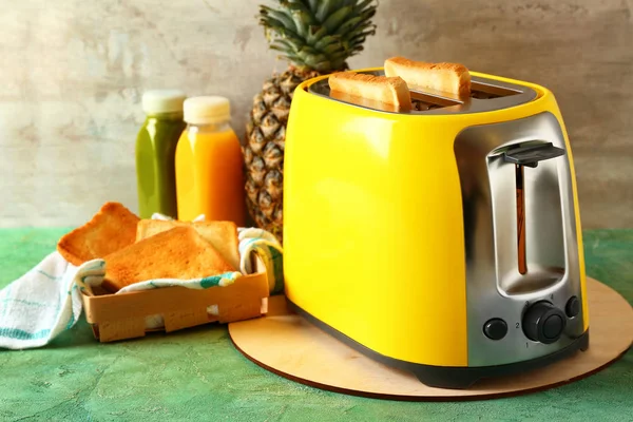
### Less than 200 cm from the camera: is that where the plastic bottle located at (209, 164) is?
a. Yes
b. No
a

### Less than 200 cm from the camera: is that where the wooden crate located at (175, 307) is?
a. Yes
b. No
a

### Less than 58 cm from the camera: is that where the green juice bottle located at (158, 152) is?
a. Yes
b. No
b

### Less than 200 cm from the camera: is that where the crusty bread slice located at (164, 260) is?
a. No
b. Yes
b

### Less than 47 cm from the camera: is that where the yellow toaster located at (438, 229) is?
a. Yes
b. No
b

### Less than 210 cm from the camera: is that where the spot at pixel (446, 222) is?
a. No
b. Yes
b

